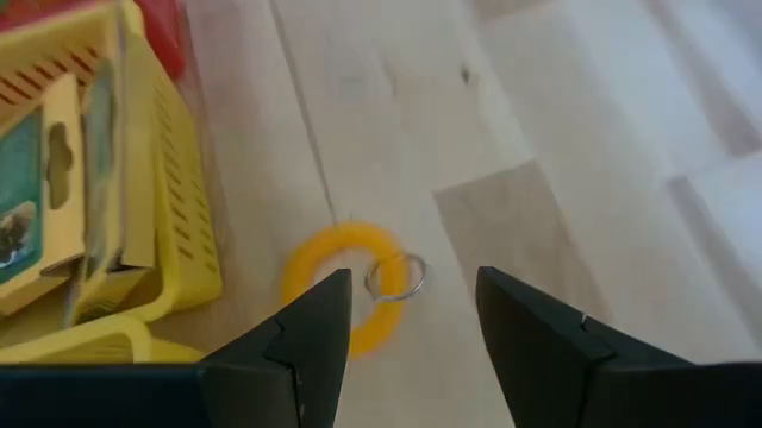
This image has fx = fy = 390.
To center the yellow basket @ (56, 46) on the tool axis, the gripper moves 5.0in to the left and 2.6in up.
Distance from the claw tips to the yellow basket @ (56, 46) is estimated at 6.0in.
